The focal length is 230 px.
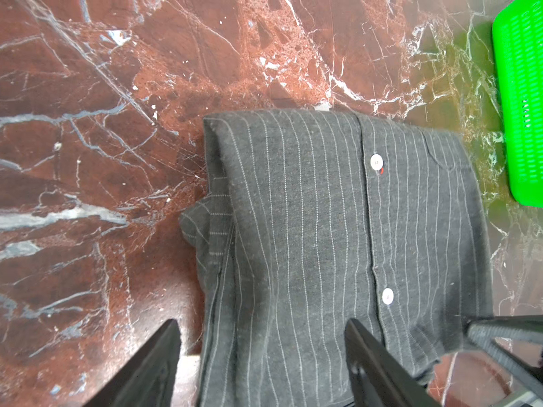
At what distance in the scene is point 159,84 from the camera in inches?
6.31

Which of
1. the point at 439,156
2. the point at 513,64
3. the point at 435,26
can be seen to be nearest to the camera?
the point at 439,156

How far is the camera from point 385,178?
193 mm

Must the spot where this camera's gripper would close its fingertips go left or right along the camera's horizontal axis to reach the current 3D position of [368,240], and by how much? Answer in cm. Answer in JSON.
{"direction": "right", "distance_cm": 8.1}

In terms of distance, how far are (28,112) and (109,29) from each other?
0.071 metres

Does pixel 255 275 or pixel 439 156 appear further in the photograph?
pixel 439 156

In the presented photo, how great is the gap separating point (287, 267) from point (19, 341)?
156 millimetres

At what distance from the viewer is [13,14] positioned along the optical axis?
12.6 cm

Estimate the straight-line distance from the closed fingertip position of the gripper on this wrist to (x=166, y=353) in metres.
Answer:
0.036

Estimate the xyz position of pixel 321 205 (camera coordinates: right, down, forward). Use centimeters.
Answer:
(3.5, 0.1, 16.3)

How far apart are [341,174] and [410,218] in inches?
3.34

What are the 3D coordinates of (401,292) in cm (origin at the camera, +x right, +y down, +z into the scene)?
(11.0, 7.1, 20.0)

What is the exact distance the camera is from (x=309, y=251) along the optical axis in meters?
0.159

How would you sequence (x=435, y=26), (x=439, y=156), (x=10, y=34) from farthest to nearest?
1. (x=435, y=26)
2. (x=439, y=156)
3. (x=10, y=34)

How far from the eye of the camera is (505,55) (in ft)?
1.265

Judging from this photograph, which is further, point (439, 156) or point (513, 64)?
point (513, 64)

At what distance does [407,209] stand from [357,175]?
0.206 feet

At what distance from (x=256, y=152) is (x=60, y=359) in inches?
6.30

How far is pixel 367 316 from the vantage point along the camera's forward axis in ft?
0.602

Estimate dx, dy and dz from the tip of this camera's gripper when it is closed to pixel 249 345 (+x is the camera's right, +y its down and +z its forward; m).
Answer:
(-0.009, 0.030, 0.044)

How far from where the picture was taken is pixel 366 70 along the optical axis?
259 mm

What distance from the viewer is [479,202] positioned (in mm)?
240

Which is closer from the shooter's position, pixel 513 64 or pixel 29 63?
pixel 29 63

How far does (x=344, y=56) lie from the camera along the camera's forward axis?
245 mm

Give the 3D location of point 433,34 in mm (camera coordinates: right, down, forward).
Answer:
(224, -220, 326)

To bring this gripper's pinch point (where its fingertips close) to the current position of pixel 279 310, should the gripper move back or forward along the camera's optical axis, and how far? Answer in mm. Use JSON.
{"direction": "forward", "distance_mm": 57}

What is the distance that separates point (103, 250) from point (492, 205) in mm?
506
